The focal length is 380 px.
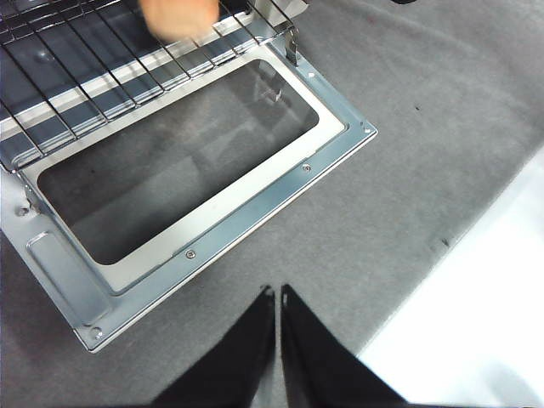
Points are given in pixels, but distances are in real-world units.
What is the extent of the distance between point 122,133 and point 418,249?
0.30 meters

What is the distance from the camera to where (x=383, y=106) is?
1.425 feet

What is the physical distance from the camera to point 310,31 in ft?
1.49

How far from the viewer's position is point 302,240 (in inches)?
13.65

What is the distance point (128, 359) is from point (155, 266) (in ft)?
0.24

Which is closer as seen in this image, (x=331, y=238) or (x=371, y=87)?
(x=331, y=238)

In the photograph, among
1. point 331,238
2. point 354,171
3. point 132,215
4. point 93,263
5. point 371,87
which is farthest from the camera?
point 371,87

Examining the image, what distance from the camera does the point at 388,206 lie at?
384 millimetres

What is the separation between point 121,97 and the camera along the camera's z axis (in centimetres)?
31.4

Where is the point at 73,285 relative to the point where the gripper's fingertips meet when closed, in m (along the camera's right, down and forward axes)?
(-0.133, 0.022, 0.127)

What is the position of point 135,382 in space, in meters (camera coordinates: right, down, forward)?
(-0.100, 0.125, 0.273)

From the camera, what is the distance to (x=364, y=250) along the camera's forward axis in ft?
1.17

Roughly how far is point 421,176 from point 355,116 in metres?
0.10

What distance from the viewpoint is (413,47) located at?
485 mm

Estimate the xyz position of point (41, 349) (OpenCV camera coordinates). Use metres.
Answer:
(-0.164, 0.100, 0.268)

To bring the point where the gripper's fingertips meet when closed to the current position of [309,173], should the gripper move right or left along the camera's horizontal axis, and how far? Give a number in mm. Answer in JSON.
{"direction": "right", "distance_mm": 26}

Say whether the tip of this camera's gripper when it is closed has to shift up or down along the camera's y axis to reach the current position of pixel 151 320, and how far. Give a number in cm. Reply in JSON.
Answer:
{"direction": "down", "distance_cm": 5.7}

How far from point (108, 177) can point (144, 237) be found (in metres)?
0.06

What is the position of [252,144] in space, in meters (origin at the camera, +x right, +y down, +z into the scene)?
(-0.026, -0.059, 0.374)

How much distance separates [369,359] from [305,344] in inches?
10.36

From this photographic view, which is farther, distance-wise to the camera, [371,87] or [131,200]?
[371,87]

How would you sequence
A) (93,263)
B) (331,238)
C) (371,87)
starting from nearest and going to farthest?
(93,263) → (331,238) → (371,87)

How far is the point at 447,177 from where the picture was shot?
41.7 centimetres

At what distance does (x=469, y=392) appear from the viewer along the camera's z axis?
32.6cm

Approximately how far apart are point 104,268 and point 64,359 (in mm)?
73

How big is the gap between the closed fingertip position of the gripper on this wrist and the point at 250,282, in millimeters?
201

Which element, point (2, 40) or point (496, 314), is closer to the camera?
point (2, 40)
